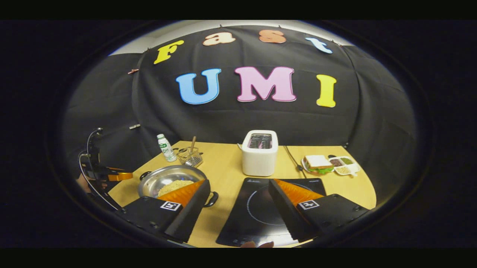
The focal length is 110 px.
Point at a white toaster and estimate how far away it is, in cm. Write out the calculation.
Pixel: (259, 152)
Edge pixels: (242, 153), (277, 153)
Size in pixels = 277 − 242 = 35 px
Physical size ≈ 10.9 cm
Distance from the camera = focal length × physical size / size in pixels = 110 × 10.9 / 35 = 34.3 cm
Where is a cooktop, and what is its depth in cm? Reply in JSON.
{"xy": [257, 209], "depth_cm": 23.6}
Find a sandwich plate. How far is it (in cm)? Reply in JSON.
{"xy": [316, 163], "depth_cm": 35.3}
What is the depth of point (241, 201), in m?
0.265
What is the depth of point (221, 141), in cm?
85.8
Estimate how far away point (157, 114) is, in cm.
66.4
